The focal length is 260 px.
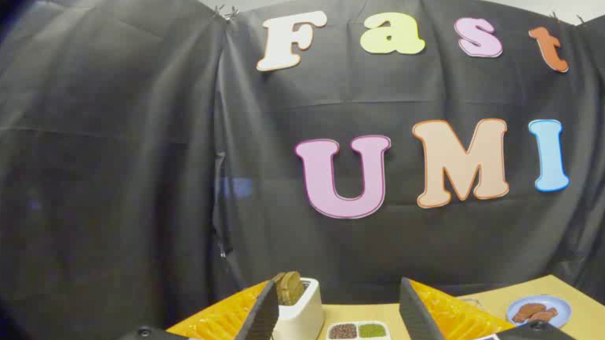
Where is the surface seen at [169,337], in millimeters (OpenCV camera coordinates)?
(-55, 70, 67)

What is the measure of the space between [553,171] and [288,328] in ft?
3.54

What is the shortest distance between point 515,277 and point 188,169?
4.226 feet

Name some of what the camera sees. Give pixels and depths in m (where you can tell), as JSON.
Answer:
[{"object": "small white divided dish", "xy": [358, 339], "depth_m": 0.484}, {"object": "white toaster", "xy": [300, 323], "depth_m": 0.443}, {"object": "black cloth wall", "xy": [151, 167], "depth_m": 0.665}, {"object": "blue plate", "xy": [561, 311]}]

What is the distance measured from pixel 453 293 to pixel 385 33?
3.748 ft

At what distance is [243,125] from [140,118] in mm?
370

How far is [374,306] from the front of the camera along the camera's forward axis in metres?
0.65

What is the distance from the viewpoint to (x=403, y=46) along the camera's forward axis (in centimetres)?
77.3

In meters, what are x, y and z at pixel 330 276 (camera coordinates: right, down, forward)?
(0.088, 0.428, 0.831)

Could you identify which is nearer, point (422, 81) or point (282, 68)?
point (422, 81)

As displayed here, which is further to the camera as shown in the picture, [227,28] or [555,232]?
[227,28]

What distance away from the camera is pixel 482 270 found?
27.58 inches

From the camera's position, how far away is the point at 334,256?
82.9 cm

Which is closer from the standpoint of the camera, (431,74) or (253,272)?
(431,74)

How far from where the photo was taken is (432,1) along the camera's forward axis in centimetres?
74.5

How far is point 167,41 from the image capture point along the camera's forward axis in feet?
2.20

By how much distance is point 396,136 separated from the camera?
0.78 metres

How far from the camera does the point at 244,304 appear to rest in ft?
0.37
